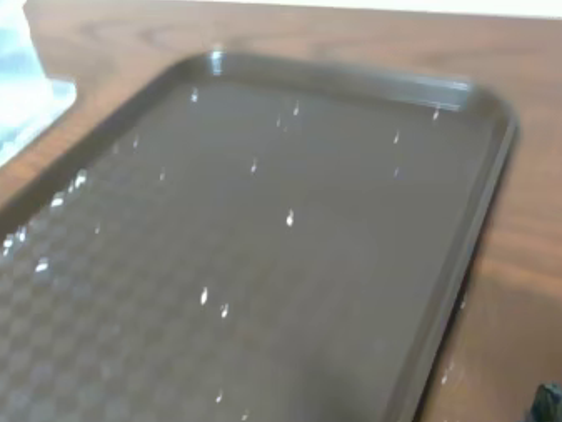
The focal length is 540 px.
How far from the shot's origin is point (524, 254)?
12.50 inches

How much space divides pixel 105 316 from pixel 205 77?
0.271 metres

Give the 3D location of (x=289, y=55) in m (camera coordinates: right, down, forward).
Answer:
(0.007, -0.148, 0.527)

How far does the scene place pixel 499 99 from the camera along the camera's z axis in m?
0.413

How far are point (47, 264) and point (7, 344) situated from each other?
2.44 inches

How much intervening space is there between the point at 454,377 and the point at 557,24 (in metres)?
0.397

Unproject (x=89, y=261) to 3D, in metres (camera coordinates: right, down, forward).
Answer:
(-0.124, 0.032, 0.341)

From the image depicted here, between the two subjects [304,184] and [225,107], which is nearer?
[304,184]

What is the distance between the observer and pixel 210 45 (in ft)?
1.841

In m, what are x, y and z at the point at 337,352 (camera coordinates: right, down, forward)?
(0.029, 0.073, 0.276)

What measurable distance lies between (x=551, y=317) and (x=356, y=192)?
0.456 ft

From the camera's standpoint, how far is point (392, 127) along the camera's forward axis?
41.7 centimetres

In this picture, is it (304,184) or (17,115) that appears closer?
(304,184)

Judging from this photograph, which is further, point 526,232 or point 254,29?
point 254,29

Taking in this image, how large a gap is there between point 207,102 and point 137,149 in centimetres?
7.9

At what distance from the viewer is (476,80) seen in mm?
460

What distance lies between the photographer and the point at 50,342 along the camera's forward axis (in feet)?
0.970

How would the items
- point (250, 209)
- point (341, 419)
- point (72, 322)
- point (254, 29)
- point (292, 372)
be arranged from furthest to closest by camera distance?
point (254, 29) → point (250, 209) → point (72, 322) → point (292, 372) → point (341, 419)

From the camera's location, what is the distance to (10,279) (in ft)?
1.101

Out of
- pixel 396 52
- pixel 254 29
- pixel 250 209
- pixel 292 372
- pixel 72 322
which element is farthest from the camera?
pixel 254 29

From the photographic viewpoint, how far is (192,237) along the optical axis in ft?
1.145

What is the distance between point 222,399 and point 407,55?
1.194 ft

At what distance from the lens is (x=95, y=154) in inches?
16.86
